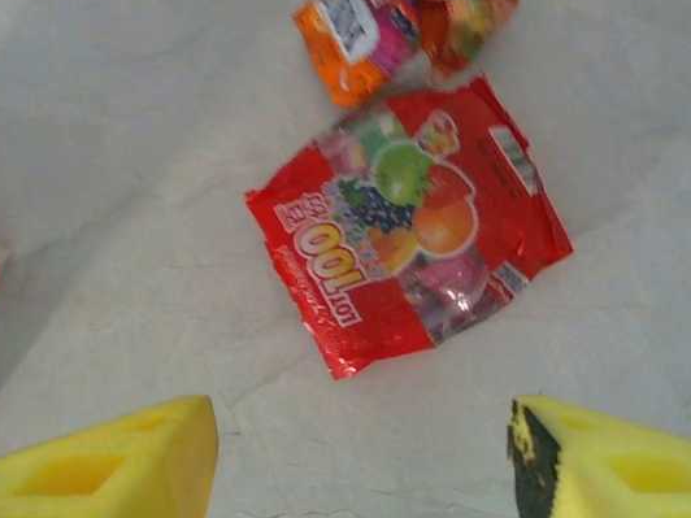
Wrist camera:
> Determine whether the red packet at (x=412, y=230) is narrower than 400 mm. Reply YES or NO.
YES
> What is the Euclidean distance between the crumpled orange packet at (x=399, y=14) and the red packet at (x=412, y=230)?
141 mm
